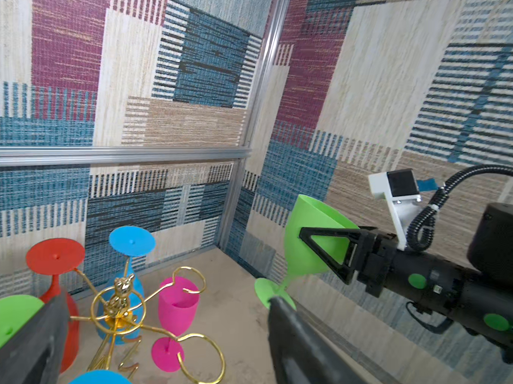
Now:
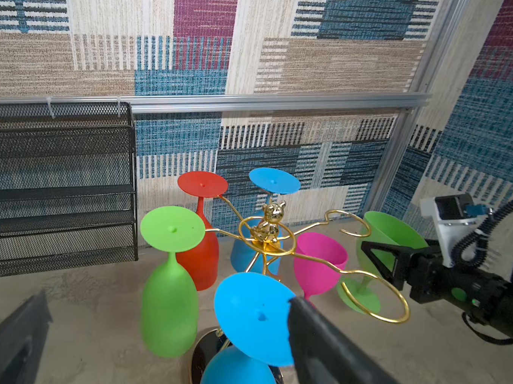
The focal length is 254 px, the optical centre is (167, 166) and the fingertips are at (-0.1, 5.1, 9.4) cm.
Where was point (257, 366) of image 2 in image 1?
out of view
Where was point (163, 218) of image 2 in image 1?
out of view
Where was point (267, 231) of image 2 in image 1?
[119, 305]
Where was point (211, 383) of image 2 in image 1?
out of view
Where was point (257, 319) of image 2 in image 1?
out of view
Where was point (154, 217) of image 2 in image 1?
out of view
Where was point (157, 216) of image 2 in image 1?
out of view
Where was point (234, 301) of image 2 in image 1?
out of view
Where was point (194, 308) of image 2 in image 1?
out of view
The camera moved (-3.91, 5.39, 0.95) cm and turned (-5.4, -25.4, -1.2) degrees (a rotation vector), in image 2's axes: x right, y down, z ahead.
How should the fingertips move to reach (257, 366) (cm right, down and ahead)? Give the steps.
Match in image 1: out of view, so can't triangulate
Depth by eye ≈ 22.5 cm
Right of the camera ≈ 8.0 cm
Down from the camera ≈ 16.7 cm
Offset = (right, down, depth) - fingertips = (8.0, 16.7, 22.5) - (-0.1, 5.1, 9.4) = (8.1, 11.6, 13.1) cm
Between the fingers? no
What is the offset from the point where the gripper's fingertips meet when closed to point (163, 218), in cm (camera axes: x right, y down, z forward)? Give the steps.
Match in image 1: out of view, so can't triangulate
Depth by eye ≈ 31.0 cm
Right of the camera ≈ -0.5 cm
Down from the camera ≈ 5.9 cm
Offset = (right, down, depth) - fingertips = (-0.5, 5.9, 31.0) - (-0.1, 5.1, 9.4) = (-0.4, 0.8, 21.6) cm
Between the fingers? no
